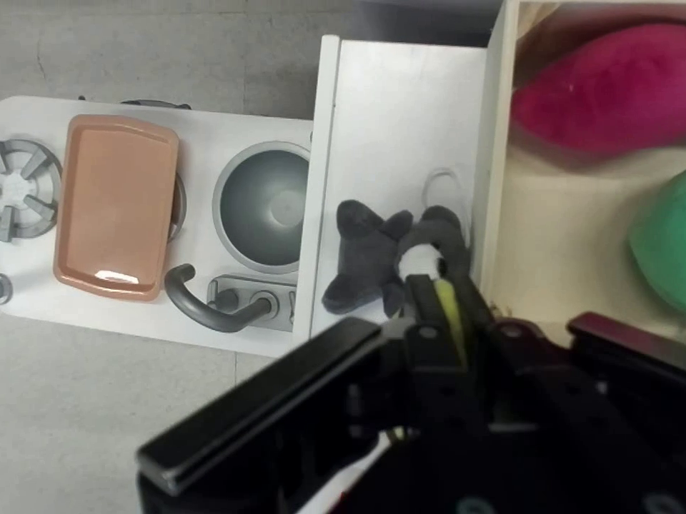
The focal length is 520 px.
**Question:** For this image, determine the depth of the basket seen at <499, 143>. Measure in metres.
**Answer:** From the lens, the basket seen at <499, 143> is about 0.183 metres away.

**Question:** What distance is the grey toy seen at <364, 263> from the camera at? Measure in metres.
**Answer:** Measured from the camera, the grey toy seen at <364, 263> is 0.225 metres away.

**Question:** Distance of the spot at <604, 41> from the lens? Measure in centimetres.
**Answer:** From the viewpoint of this photo, the spot at <604, 41> is 18.2 centimetres away.

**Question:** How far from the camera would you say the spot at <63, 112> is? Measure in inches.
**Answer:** Along the camera's viewing axis, the spot at <63, 112> is 26.5 inches out.

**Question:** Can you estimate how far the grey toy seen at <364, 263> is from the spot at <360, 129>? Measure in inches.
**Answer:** Measured point to point, the spot at <360, 129> and the grey toy seen at <364, 263> are 2.7 inches apart.

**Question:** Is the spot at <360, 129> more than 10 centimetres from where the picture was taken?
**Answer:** Yes

